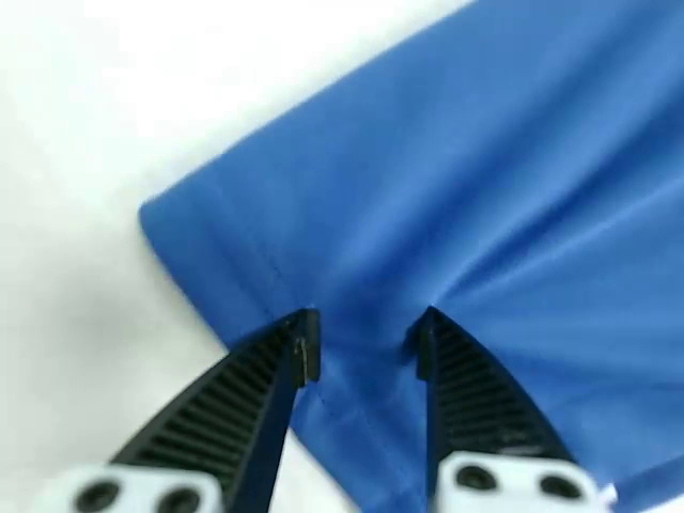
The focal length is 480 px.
I want to know how far pixel 386,382 is from the camera.

13.9 cm

Along the viewing direction, how far away is pixel 99,493?

7.2 cm

Camera distance of pixel 275,265?

12.7 cm

